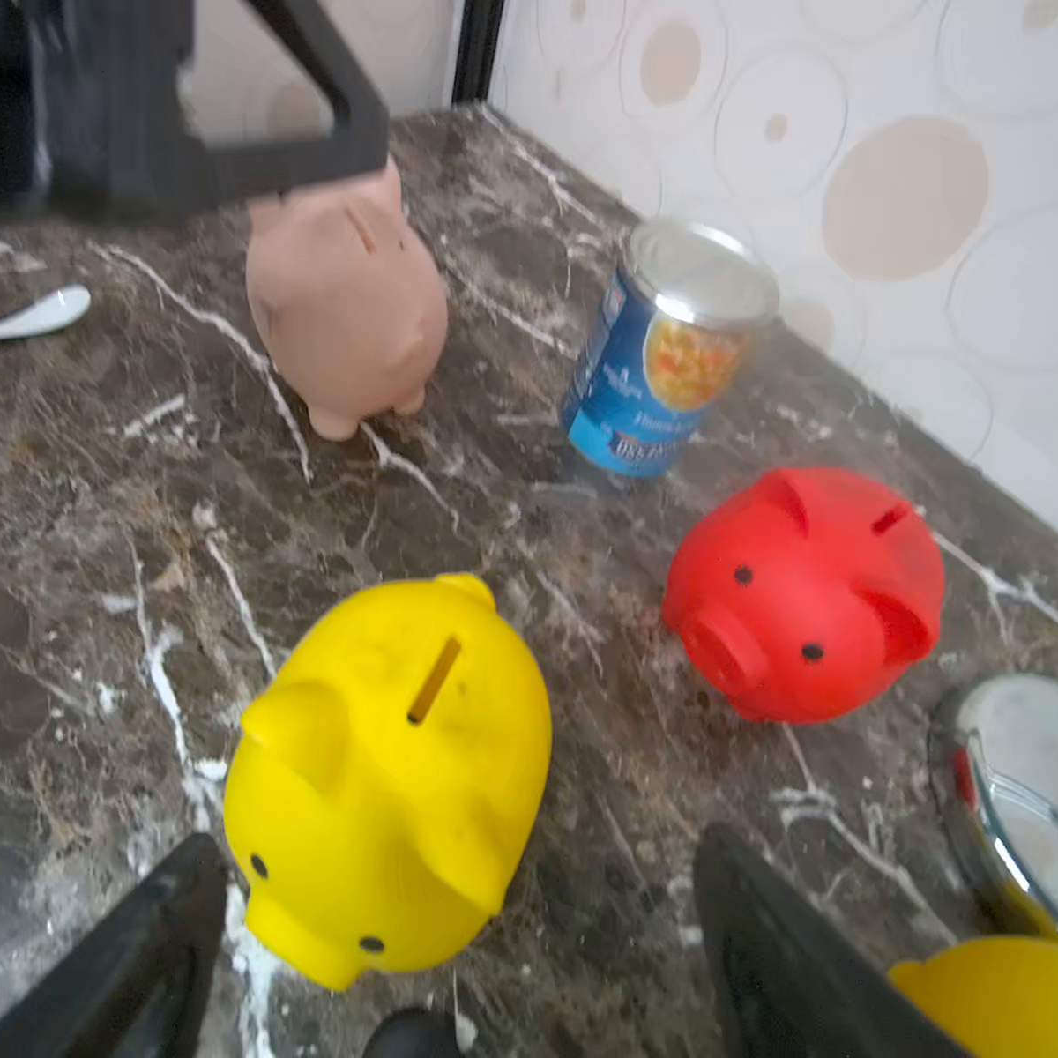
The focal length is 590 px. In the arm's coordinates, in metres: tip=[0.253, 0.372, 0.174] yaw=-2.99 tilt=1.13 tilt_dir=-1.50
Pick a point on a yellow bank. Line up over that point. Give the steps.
Yellow bank: pixel (391, 769)
Going straight down, the gripper lands at: (407, 924)
Offset right in the picture ≈ -0.008 m
Offset up in the picture ≈ 0.032 m
Picture right, in the arm's axes = (cos(yaw), sin(yaw)) = (cos(-2.99), sin(-2.99)) = (-0.989, -0.151)
Picture up, in the arm's axes = (-sin(yaw), cos(yaw)) = (0.151, -0.989)
Move = offset right * picture right + offset up * picture up = -0.008 * (-0.989, -0.151) + 0.032 * (0.151, -0.989) = (0.013, -0.030) m
Goal = tip + move = (0.253, 0.372) + (0.013, -0.030) = (0.266, 0.342) m
Length of the move = sqrt(0.013^2 + (-0.030)^2) = 0.033 m
Lined up before the move (within 0.02 m)? 0.033 >= 0.02, so no
